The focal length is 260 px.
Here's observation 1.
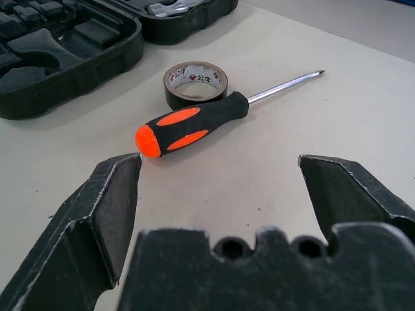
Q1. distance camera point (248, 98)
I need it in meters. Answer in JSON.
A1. {"estimate_m": 0.209}

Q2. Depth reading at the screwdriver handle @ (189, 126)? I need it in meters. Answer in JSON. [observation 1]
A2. {"estimate_m": 0.169}

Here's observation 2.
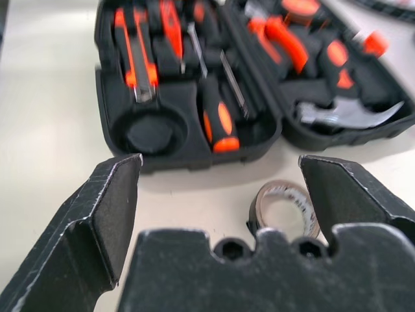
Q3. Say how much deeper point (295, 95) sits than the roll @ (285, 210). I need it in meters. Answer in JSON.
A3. {"estimate_m": 0.044}

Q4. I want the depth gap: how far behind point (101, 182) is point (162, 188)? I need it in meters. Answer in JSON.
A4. {"estimate_m": 0.128}

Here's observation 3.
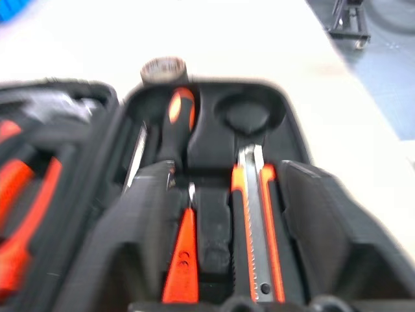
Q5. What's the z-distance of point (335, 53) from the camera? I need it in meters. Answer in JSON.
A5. {"estimate_m": 0.301}

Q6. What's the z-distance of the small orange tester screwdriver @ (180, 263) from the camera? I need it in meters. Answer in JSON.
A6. {"estimate_m": 0.134}

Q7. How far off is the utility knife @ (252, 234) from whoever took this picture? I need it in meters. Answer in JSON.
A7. {"estimate_m": 0.143}

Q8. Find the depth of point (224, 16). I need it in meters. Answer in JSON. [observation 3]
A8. {"estimate_m": 0.385}

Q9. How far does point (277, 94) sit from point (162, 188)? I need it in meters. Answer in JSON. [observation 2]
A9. {"estimate_m": 0.132}

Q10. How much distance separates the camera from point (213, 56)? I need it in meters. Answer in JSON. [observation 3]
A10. {"estimate_m": 0.311}

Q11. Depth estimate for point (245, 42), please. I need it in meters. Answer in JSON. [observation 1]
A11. {"estimate_m": 0.272}

